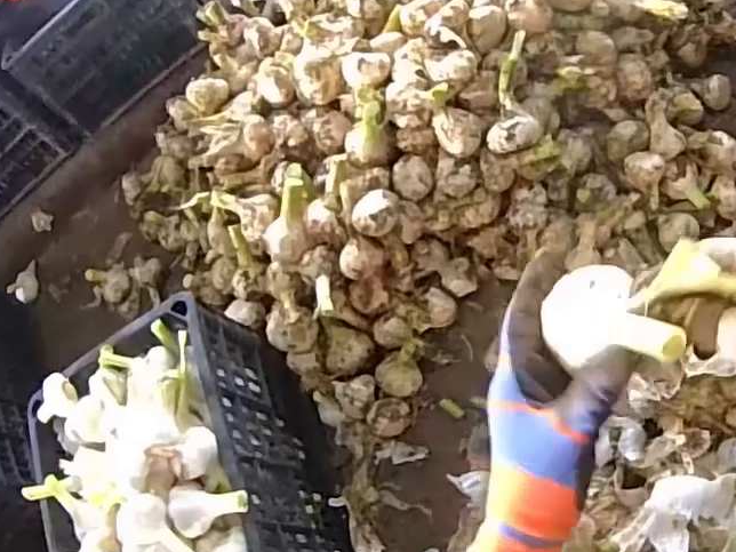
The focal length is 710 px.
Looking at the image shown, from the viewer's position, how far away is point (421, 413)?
784 millimetres

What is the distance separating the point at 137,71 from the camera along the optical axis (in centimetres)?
103.4

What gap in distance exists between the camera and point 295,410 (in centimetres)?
82.5

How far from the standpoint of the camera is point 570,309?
0.36 meters

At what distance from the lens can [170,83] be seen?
1.07 metres
